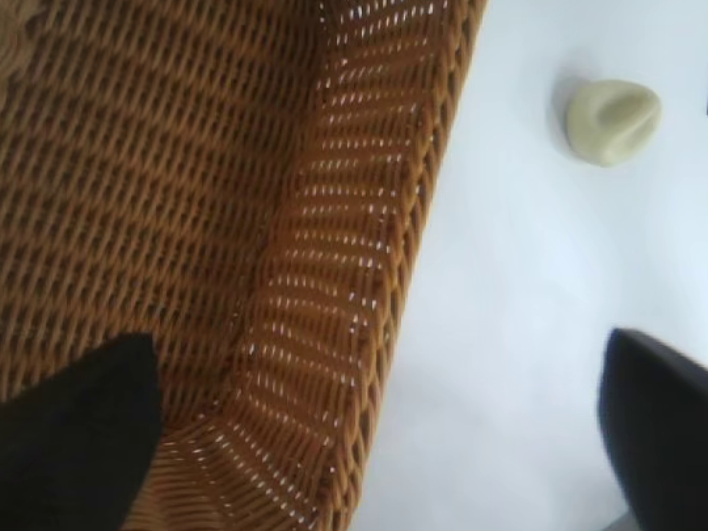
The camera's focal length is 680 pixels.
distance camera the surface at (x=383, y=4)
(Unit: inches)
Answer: Close to 12.7 inches.
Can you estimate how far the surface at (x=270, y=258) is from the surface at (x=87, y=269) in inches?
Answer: 3.2 inches
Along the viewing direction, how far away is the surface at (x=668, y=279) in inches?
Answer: The surface at (x=668, y=279) sits about 20.5 inches away.
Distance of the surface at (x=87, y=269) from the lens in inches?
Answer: Its depth is about 11.8 inches.
